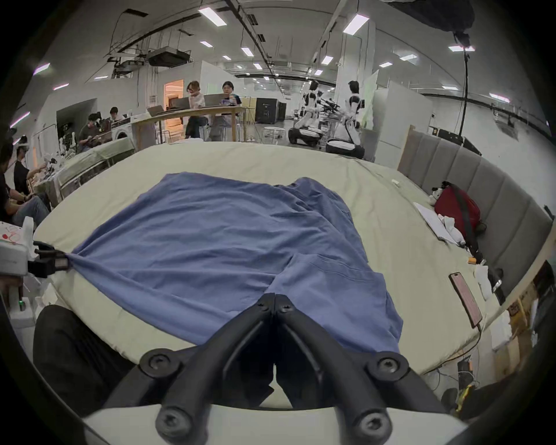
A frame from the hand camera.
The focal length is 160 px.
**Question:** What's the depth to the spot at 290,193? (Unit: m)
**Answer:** Looks like 0.401 m.

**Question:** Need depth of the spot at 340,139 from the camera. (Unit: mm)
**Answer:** The camera is 3087 mm from the spot at 340,139.

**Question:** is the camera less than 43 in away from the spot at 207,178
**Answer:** yep

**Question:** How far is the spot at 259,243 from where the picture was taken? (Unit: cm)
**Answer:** Maybe 29.2 cm.

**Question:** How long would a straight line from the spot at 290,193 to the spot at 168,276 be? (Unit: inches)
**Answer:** Just about 12.5 in.

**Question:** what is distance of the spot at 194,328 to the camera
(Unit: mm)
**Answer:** Maybe 160 mm.

